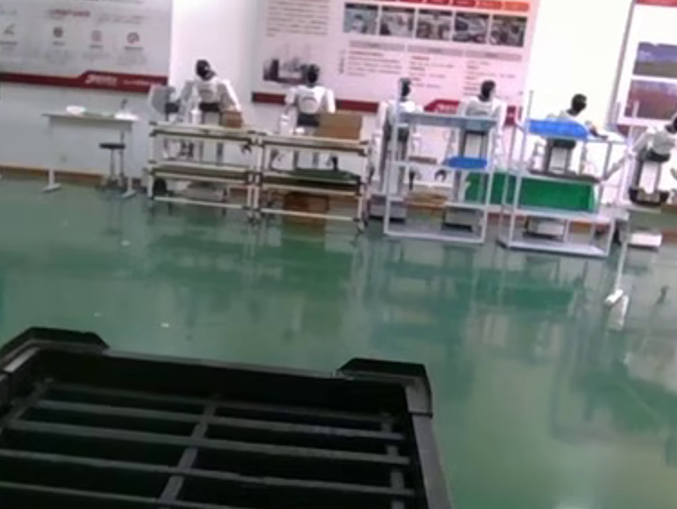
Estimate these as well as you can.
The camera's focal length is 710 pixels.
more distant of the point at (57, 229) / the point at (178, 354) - The point at (57, 229).
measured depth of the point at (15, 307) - 11 feet.
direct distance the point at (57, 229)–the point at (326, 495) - 17 feet.
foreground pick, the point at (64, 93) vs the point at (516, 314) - The point at (516, 314).
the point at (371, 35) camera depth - 22 feet.
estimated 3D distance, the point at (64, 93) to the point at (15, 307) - 13 feet.
